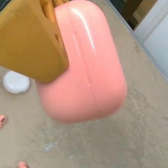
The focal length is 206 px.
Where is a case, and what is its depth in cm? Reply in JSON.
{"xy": [81, 61], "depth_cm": 9.4}
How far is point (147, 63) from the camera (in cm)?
61.0
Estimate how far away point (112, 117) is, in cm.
42.8
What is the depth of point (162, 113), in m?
0.489
